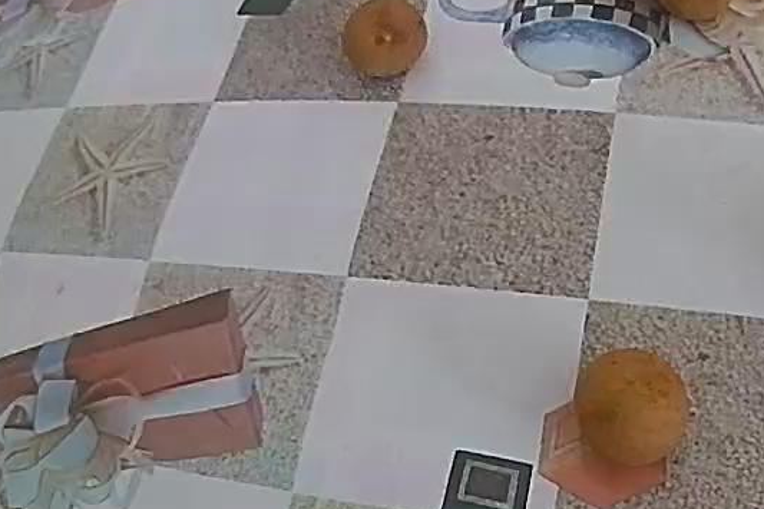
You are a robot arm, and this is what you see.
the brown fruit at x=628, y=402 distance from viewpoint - 19 cm
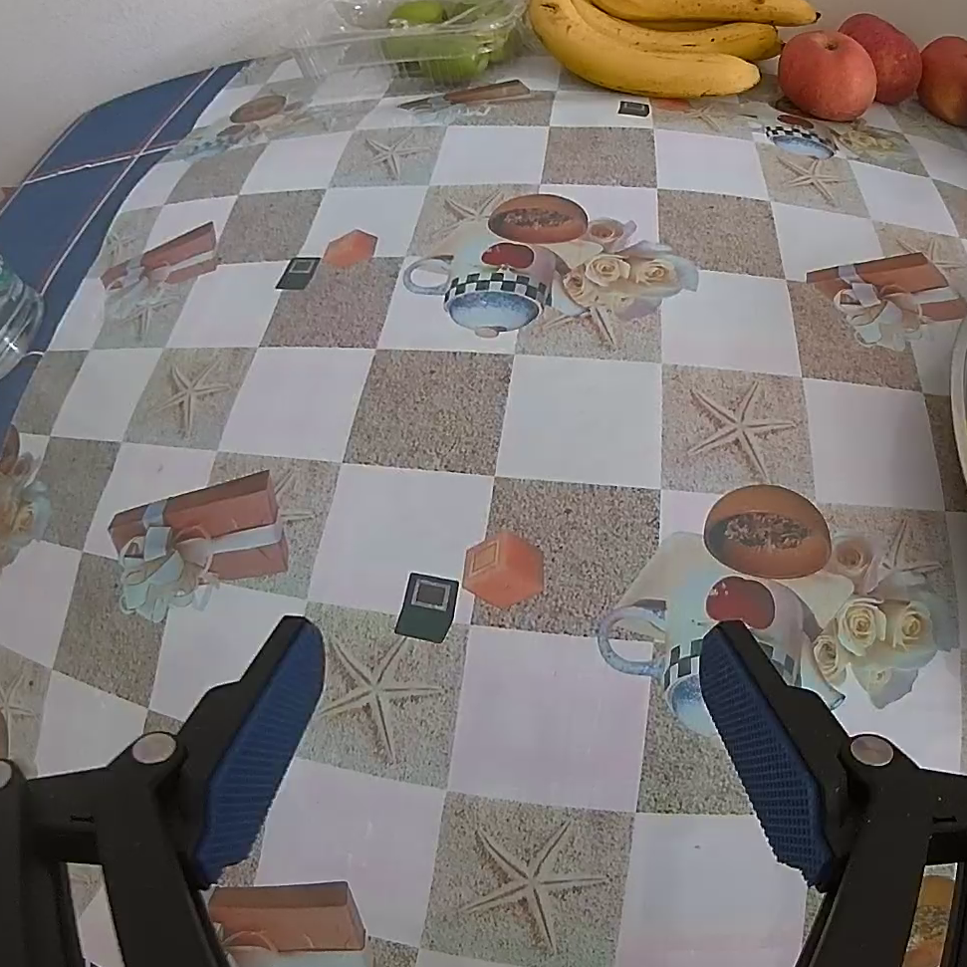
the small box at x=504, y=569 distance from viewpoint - 23 cm
